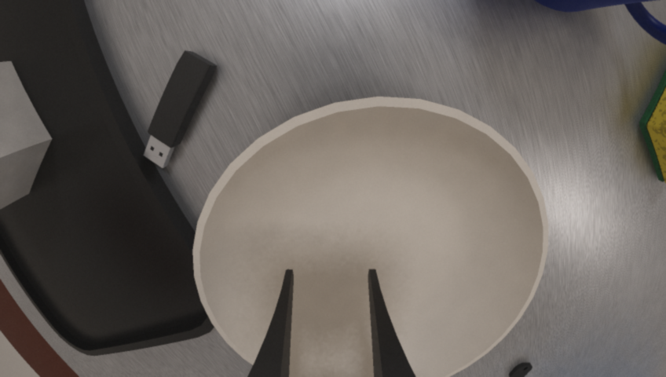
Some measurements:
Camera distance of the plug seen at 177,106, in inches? 4.4 in, roughly.
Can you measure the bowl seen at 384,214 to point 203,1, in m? Estimated: 0.122 m.
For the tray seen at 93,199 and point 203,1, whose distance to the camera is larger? The tray seen at 93,199, it's more distant.
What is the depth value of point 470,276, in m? About 0.138 m.
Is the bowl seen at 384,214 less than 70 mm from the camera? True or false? False
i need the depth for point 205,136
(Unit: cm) Around 12.4 cm.
